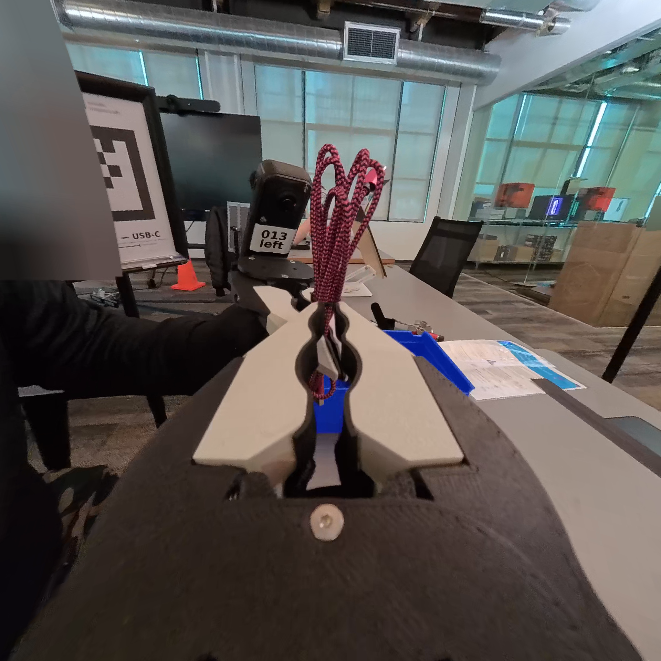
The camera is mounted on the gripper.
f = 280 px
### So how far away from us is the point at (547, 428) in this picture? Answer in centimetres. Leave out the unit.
49.5

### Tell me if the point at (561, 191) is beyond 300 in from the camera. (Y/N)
N.

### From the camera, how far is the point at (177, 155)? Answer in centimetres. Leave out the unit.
308.3

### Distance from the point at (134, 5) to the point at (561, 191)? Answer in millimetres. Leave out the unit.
6518

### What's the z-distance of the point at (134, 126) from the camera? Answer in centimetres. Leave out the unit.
50.2

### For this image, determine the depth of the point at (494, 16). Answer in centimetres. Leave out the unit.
272.9

